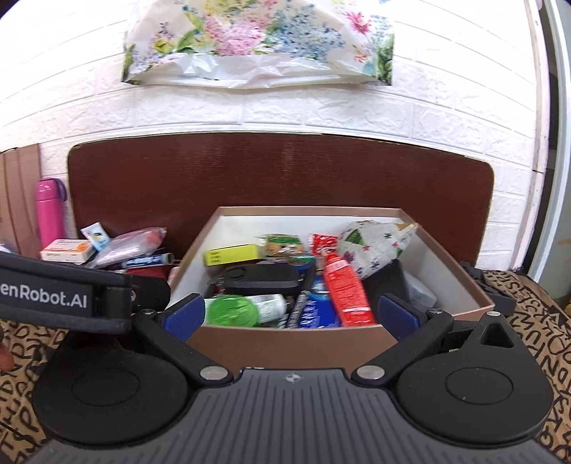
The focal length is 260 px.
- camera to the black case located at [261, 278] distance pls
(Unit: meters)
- about 0.287 meters
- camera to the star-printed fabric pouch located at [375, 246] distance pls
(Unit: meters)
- about 0.305 meters
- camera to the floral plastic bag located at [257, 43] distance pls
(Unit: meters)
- about 0.328 meters
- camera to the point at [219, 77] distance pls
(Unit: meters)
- about 0.370 meters
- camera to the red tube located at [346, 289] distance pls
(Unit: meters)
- about 0.277 meters
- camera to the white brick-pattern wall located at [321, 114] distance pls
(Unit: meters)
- about 0.413 meters
